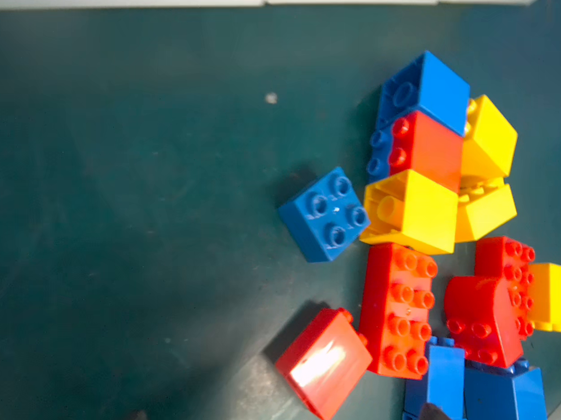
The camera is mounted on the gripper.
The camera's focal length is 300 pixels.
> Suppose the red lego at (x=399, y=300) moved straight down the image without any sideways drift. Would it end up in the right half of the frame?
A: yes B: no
A
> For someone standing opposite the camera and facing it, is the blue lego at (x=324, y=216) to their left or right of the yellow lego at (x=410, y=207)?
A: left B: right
B
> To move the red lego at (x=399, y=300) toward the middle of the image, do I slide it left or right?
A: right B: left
B
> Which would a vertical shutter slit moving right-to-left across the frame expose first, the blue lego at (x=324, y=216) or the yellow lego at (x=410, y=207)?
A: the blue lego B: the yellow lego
B
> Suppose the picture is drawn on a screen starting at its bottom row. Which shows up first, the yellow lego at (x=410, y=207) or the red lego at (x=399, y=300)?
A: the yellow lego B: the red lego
B
